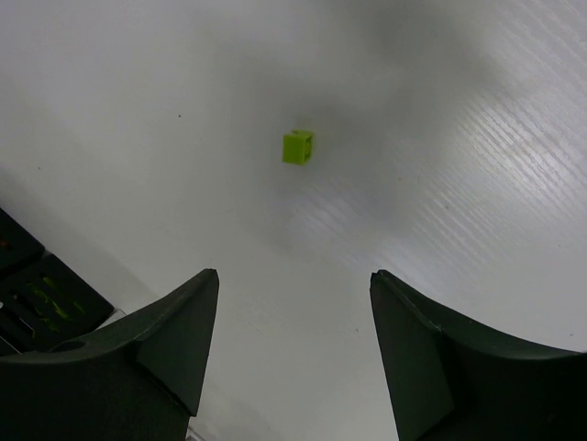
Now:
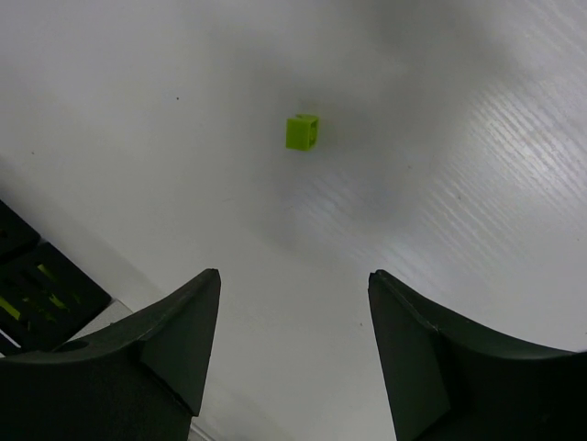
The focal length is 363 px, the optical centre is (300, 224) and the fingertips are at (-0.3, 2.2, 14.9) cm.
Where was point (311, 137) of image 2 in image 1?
[306, 152]
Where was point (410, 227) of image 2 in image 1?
[402, 235]
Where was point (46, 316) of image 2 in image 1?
[50, 326]
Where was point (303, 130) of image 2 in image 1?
[298, 145]
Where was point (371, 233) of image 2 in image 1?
[365, 241]
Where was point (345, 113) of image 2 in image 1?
[338, 128]
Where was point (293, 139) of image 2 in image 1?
[288, 154]
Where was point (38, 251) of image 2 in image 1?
[43, 263]
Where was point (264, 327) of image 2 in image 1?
[263, 331]
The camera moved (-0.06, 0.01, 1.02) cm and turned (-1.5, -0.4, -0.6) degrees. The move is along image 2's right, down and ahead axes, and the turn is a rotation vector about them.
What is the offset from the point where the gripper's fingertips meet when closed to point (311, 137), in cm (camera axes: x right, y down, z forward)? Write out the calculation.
In image 1: (306, 152)
Lens distortion: small
Without the rotation = (306, 152) rotated by (1.5, 0.4, 0.6) degrees = (309, 142)
Parallax in y = 142 − 137 = 5 px, too small to triangulate
Depth ≈ 19.2 cm
Right of the camera = (x − centre x) × depth / focal length = (311 − 300) × 19.2 / 363 = 0.6 cm
Down from the camera = (y − centre y) × depth / focal length = (137 − 224) × 19.2 / 363 = -4.6 cm
From the fingertips = (right, down, depth) − fingertips = (0.6, -4.6, 19.2) − (-0.3, 2.2, 14.9) = (0.9, -6.8, 4.3) cm
Between the fingers? no
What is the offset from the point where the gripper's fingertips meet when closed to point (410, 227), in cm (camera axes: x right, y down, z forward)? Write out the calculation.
In image 1: (402, 235)
Lens distortion: small
Without the rotation = (402, 235) rotated by (1.5, 0.4, 0.6) degrees = (405, 227)
Parallax in x = 405 − 410 = -5 px, too small to triangulate
Depth ≈ 20.6 cm
Right of the camera = (x − centre x) × depth / focal length = (410 − 300) × 20.6 / 363 = 6.2 cm
Down from the camera = (y − centre y) × depth / focal length = (227 − 224) × 20.6 / 363 = 0.2 cm
From the fingertips = (right, down, depth) − fingertips = (6.2, 0.2, 20.6) − (-0.3, 2.2, 14.9) = (6.5, -2.0, 5.7) cm
Between the fingers? no
